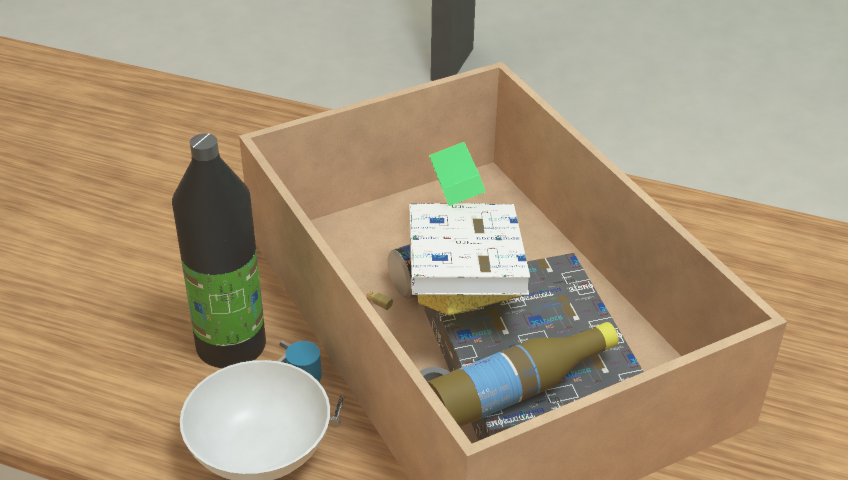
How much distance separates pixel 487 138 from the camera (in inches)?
68.27

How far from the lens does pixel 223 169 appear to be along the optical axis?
129.3 centimetres

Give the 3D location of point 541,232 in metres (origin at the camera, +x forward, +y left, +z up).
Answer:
(1.644, -0.165, 0.011)

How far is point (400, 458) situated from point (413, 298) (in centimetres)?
27.6

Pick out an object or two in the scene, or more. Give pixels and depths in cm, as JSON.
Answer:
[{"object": "bowl", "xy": [255, 420], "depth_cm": 137.3}, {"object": "book", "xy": [466, 250], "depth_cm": 139.4}]

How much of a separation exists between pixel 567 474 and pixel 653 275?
0.333 meters

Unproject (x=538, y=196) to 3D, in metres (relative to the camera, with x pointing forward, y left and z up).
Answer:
(1.674, -0.164, 0.062)

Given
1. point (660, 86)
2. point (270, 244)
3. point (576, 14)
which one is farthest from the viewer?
point (576, 14)

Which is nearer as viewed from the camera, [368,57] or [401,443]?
[401,443]

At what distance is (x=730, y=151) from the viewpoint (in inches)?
133.28

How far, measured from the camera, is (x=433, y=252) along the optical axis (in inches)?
54.65

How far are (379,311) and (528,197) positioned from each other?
31.9cm

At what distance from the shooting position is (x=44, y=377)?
1.428 metres

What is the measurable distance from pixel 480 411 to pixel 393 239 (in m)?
0.411

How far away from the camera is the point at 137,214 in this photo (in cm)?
167.0

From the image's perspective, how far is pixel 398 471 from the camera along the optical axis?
52.12 inches

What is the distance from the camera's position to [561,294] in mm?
1467

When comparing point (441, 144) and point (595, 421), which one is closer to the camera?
point (595, 421)
